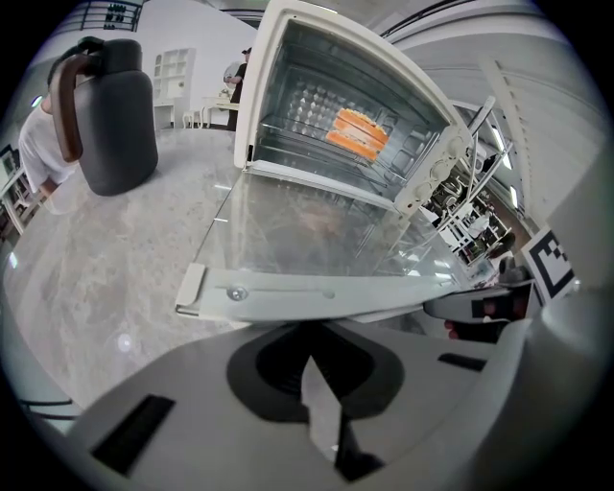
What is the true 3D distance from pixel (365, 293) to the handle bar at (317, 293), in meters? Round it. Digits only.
0.04
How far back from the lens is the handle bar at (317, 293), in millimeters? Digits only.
103
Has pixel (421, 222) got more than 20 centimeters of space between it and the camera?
Yes.
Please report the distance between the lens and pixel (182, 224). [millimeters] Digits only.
133
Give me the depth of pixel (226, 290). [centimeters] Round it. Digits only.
9
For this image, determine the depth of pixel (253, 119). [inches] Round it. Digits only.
6
